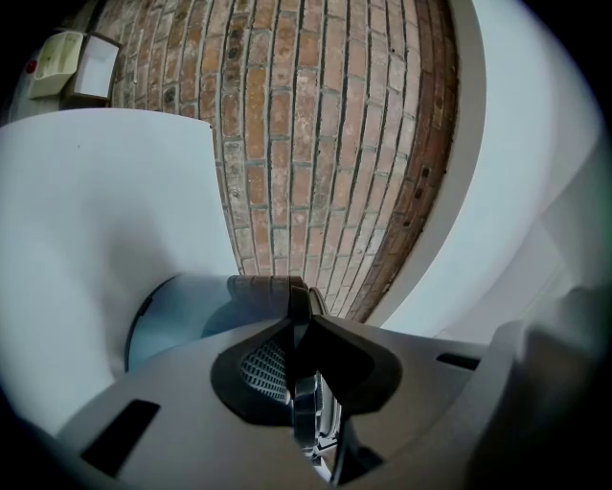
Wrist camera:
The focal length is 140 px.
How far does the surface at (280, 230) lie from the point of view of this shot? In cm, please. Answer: Maybe 44.3cm.
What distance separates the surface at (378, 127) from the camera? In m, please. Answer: 0.300m or so.
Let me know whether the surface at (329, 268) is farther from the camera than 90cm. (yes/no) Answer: No.
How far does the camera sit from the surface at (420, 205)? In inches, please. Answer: I'd estimate 17.5in.
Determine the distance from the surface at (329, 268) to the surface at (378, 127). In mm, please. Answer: About 490mm.
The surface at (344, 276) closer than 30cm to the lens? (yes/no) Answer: No.
